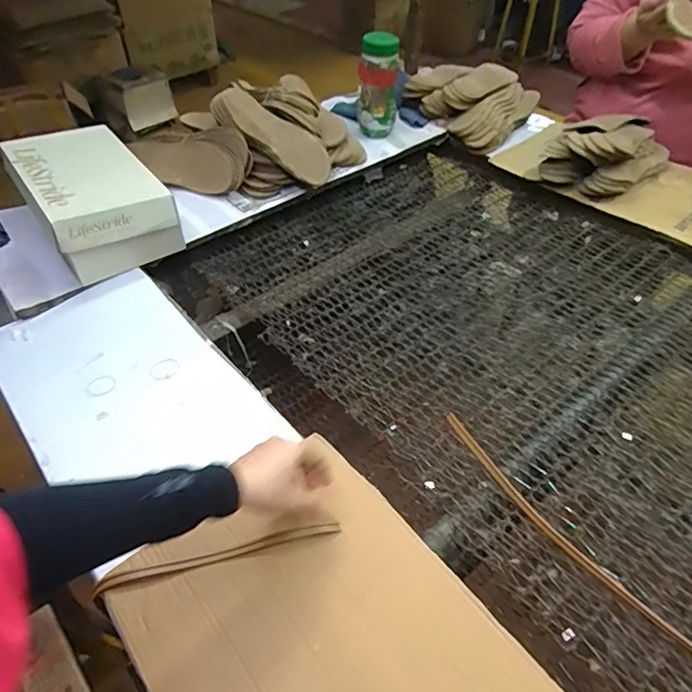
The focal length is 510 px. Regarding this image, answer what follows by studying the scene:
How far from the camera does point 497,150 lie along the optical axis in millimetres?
1185

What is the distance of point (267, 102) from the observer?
1.042m

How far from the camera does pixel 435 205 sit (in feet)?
3.647

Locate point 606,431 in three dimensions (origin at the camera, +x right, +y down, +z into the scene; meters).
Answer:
(0.346, 0.114, 0.679)

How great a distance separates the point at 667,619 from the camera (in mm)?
528

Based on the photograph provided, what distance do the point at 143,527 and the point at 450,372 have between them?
1.639ft

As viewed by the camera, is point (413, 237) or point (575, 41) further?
point (575, 41)

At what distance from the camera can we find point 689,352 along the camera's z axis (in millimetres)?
777

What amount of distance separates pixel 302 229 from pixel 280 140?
0.177m

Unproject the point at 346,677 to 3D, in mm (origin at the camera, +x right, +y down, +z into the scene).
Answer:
(0, 303, 462)

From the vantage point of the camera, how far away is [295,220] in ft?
3.459

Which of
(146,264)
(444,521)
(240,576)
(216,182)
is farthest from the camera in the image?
(216,182)

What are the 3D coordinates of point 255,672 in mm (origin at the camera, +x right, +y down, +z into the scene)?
(-85, 306, 473)

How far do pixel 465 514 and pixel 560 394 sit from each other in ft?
0.805

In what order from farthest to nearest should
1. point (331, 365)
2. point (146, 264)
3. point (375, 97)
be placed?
point (375, 97) → point (146, 264) → point (331, 365)

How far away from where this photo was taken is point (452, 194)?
1.136 metres

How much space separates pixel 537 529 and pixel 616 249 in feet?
1.981

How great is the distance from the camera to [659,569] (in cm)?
56.0

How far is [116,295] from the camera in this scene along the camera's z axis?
2.732 ft

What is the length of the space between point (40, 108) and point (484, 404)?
2.550 m

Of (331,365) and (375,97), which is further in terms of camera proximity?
(375,97)

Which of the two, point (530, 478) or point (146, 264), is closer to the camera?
point (530, 478)

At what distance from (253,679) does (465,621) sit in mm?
205
